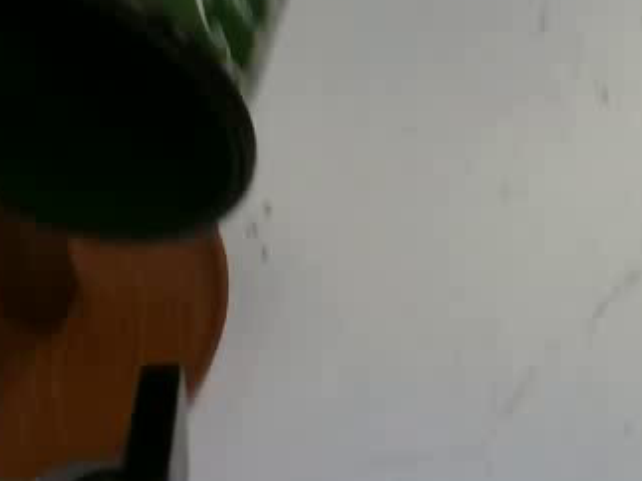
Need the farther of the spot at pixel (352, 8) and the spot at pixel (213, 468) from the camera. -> spot at pixel (352, 8)
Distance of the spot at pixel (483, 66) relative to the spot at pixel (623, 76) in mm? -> 60
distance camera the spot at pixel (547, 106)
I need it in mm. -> 531
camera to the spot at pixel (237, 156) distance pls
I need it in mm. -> 261
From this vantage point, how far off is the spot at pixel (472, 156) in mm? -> 521
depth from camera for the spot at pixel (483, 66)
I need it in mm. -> 541
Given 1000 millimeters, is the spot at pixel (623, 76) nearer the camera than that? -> Yes
